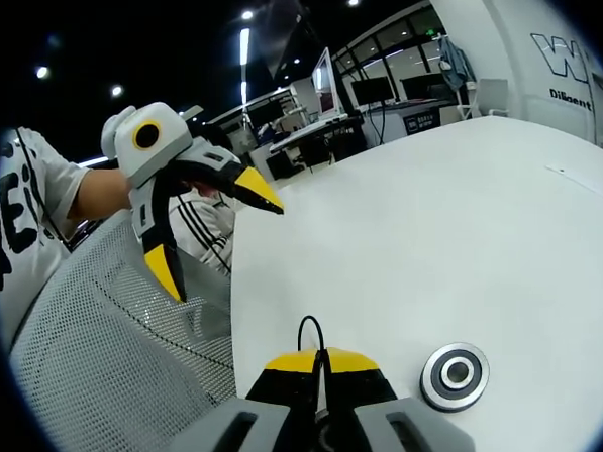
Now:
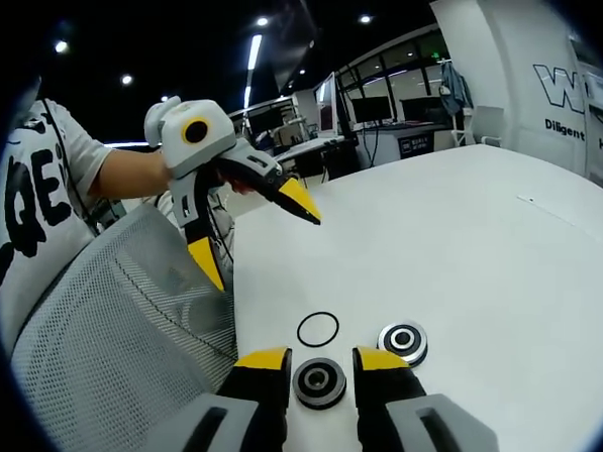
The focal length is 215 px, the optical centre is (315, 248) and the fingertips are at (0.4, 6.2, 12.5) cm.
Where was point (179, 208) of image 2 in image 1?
[138, 218]
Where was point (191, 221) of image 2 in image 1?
[147, 230]
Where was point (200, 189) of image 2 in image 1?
[157, 195]
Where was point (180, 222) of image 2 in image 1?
[138, 232]
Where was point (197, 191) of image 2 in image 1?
[155, 197]
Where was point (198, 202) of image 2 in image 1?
[155, 209]
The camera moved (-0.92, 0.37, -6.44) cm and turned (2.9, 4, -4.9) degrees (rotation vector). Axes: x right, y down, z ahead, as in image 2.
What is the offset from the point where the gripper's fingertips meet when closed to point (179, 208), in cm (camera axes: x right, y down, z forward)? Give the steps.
In image 1: (138, 218)
Lens distortion: too large to triangulate
Depth ≈ 17.2 cm
Right of the camera ≈ -12.9 cm
Down from the camera ≈ -3.8 cm
From the fingertips = (right, down, depth) − fingertips = (-12.9, -3.8, 17.2) − (0.4, 6.2, 12.5) = (-13.3, -10.0, 4.7) cm
Between the fingers? no
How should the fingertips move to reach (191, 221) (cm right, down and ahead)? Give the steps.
In image 1: (147, 230)
Lens distortion: too large to triangulate
Depth ≈ 16.8 cm
Right of the camera ≈ -11.1 cm
Down from the camera ≈ -2.4 cm
From the fingertips = (right, down, depth) − fingertips = (-11.1, -2.4, 16.8) − (0.4, 6.2, 12.5) = (-11.5, -8.6, 4.3) cm
Between the fingers? no
